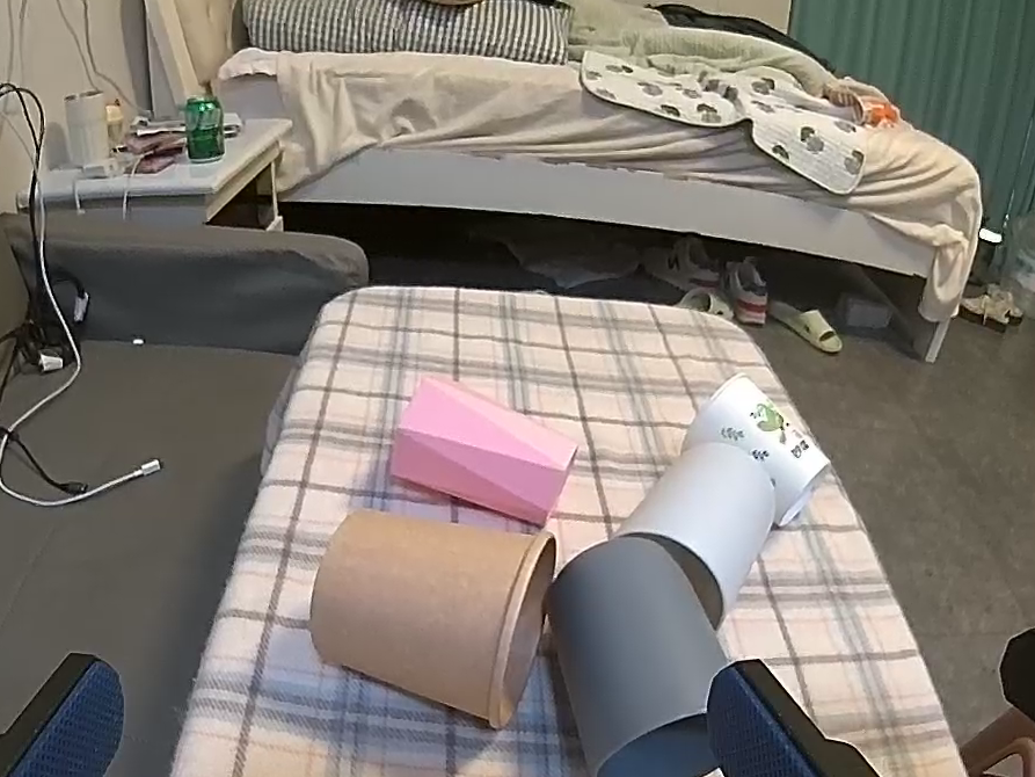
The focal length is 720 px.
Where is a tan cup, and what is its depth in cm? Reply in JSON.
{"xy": [423, 605], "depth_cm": 27.7}
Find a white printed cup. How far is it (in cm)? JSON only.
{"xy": [738, 416], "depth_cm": 40.5}
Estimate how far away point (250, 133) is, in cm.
132.4
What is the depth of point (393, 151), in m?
1.51
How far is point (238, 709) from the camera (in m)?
0.31
